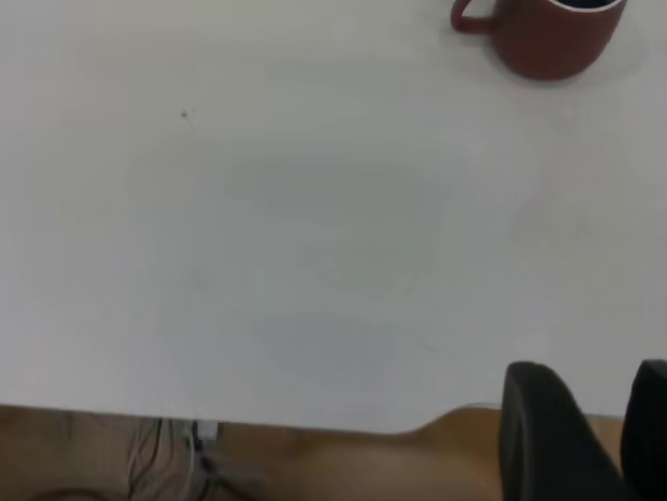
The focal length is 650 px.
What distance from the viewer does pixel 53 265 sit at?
499mm

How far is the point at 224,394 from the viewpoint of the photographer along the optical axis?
46.5 centimetres

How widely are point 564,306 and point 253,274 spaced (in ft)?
0.758

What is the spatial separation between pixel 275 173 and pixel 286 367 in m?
0.155

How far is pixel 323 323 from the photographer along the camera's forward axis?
48.1cm

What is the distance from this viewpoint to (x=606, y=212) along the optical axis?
0.507 meters

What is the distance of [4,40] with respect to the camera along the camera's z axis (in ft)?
1.866

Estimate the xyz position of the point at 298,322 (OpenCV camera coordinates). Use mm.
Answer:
(-26, 53, 481)

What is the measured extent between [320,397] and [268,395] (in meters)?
0.036

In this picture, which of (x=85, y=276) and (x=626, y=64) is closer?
(x=85, y=276)

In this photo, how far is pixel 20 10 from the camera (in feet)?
1.901

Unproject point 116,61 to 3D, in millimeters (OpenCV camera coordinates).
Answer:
(-182, -158, 560)

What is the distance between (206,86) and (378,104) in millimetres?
143

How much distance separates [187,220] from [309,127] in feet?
0.407

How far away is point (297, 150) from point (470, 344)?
8.02 inches

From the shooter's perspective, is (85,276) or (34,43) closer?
(85,276)

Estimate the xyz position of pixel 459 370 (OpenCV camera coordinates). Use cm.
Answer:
(9.0, 8.6, 46.7)

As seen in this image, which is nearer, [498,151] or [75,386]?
[75,386]

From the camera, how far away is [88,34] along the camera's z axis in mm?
569

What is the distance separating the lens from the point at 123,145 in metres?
0.533

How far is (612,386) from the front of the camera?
46.2 cm
